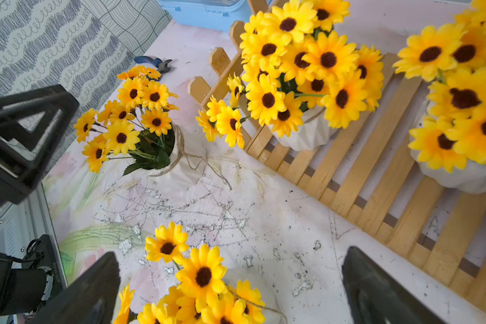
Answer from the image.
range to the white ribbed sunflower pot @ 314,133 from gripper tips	20.3 centimetres
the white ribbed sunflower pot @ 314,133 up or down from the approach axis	down
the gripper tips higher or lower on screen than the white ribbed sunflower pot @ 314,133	lower
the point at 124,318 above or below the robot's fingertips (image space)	below
